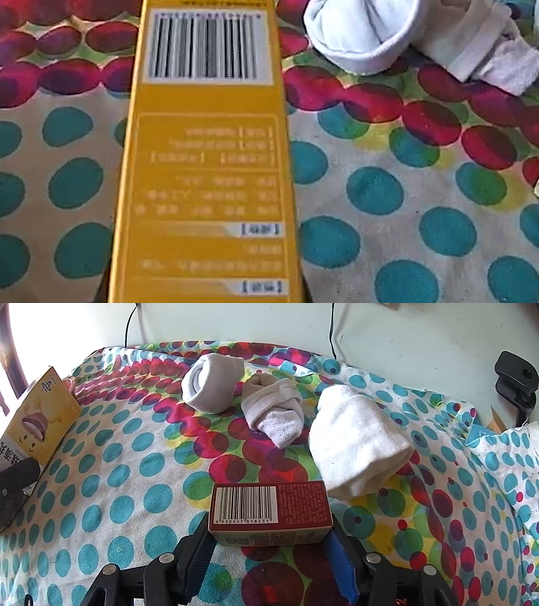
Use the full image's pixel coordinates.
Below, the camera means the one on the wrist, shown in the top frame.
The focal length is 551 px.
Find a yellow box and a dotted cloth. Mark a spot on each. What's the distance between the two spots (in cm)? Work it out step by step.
Yellow box: at (204, 169), depth ≈ 9.4 cm
Dotted cloth: at (397, 280), depth ≈ 18.6 cm
Offset in the image plane ≈ 8.6 cm
Depth offset = 18.6 - 9.4 = 9.2 cm
Total distance = √(offset in the image plane² + depth offset²) = √(8.6² + 9.2²) = 12.6 cm
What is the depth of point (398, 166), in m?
0.226
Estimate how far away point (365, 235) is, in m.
0.201
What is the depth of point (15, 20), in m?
0.312
